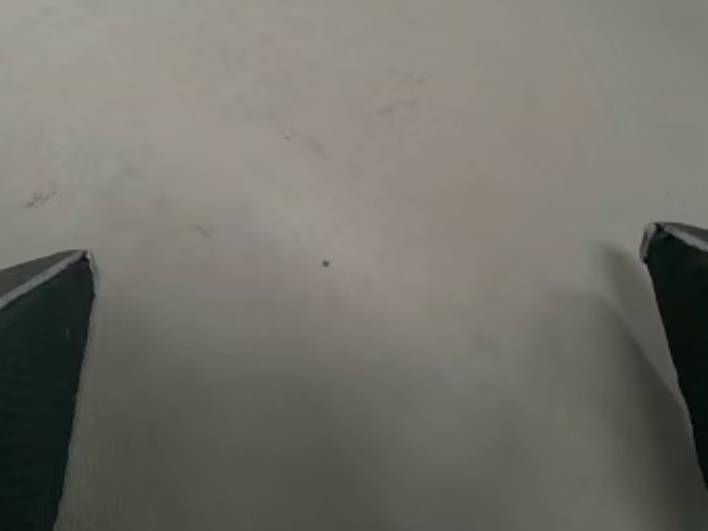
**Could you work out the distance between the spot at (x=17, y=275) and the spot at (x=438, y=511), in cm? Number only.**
5.3

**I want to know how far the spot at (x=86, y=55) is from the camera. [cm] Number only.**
12.7

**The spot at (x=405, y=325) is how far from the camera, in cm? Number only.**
10.6

